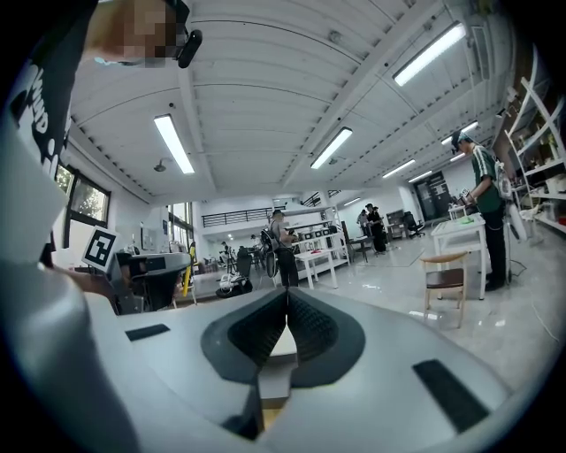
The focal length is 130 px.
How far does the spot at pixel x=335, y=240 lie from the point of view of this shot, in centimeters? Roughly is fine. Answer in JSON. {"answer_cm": 419}
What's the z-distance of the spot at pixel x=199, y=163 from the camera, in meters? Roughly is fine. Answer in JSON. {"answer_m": 2.36}
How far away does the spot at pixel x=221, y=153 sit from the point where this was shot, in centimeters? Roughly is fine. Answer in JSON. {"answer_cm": 219}
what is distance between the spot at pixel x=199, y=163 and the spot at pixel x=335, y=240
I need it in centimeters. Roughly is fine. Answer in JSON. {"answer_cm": 428}
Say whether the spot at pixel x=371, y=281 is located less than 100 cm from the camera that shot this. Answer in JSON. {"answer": false}
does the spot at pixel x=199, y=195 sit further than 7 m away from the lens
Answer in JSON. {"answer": false}
